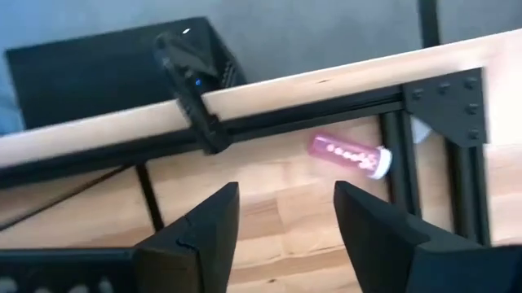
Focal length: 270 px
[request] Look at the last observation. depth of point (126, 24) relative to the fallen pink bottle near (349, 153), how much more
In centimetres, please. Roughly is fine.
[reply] 78 centimetres.
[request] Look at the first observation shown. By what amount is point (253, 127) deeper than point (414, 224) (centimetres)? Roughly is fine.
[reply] 15 centimetres.
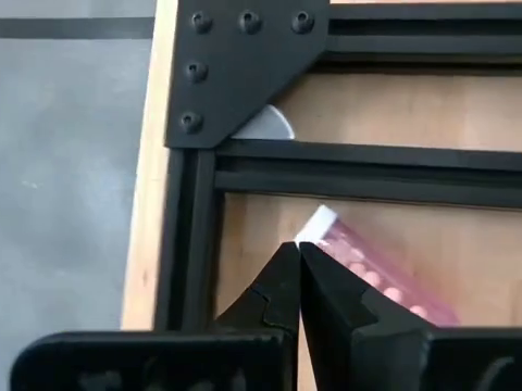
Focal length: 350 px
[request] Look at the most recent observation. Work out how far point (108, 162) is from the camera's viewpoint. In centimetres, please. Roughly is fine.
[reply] 110 centimetres.
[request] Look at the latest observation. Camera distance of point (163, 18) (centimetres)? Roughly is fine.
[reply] 17 centimetres.
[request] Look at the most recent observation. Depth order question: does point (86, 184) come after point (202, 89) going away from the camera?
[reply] Yes.
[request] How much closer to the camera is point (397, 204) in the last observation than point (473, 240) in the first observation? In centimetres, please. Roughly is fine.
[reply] 8 centimetres.
